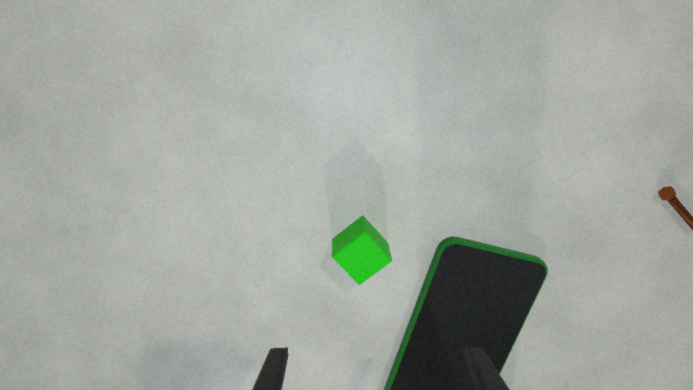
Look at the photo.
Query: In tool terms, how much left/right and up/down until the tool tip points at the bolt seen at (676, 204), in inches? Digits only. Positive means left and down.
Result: (-7.4, -0.9)
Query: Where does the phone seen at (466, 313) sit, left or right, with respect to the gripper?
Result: right
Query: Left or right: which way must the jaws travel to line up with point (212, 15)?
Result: left
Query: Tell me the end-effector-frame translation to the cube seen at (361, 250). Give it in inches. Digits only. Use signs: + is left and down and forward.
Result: (0.2, -0.1, 3.2)
